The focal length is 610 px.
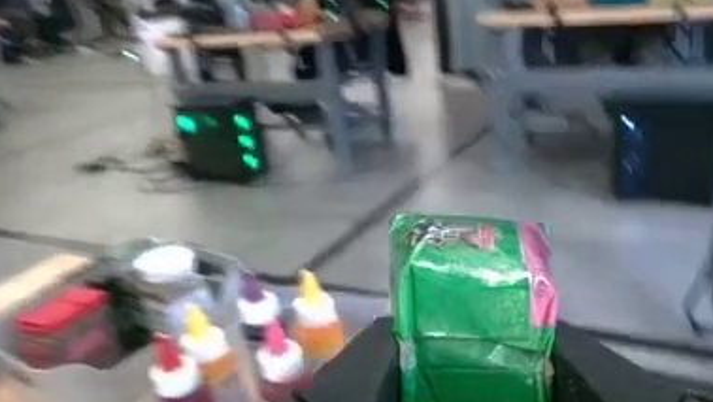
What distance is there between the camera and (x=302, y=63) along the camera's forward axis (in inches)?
138.98

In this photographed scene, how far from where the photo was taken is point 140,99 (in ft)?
18.053

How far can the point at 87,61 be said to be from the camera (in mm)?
5889

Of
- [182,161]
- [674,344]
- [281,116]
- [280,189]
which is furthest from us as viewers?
[182,161]

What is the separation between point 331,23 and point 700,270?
7.314ft

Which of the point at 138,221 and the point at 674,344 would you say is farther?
the point at 138,221

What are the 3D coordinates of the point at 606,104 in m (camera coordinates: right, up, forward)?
(1.128, 0.434, 2.694)

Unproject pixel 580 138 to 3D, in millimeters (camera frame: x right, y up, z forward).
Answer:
(1334, 371, 3566)

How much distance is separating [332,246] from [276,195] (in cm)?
81.3

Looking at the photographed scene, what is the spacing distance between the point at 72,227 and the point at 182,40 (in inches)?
47.51

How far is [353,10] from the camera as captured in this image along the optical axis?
348.2 cm

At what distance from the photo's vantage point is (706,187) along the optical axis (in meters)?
2.525

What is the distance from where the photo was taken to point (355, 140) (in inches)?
164.22

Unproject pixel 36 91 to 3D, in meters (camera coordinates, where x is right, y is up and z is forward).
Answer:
(-2.798, 0.953, 5.750)

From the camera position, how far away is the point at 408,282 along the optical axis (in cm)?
9.7

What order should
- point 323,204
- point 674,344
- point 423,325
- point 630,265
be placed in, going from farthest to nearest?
point 323,204, point 630,265, point 674,344, point 423,325

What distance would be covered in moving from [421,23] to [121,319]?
4.245 m

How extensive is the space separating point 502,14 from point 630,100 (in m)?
0.784

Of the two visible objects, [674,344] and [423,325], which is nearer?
[423,325]

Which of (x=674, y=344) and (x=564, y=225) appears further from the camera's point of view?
(x=564, y=225)

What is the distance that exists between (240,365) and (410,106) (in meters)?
4.395

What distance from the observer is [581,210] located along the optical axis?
2.693 m

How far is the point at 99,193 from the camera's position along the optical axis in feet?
12.726
